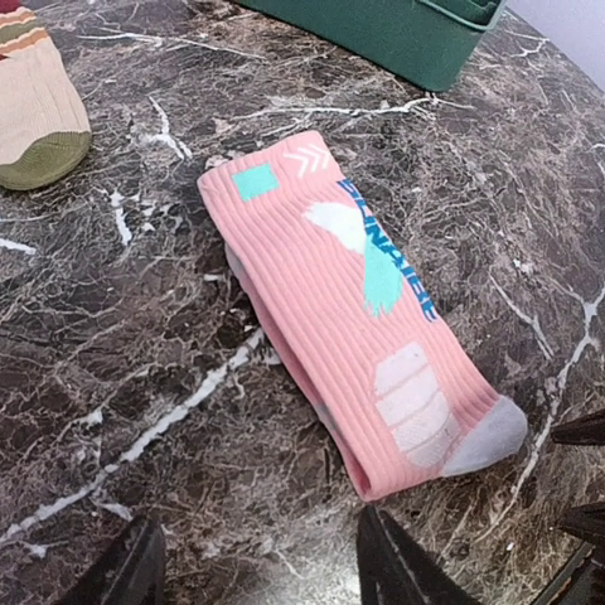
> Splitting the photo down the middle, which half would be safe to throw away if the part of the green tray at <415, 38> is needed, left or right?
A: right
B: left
B: left
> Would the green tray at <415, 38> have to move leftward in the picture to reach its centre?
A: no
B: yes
B: yes
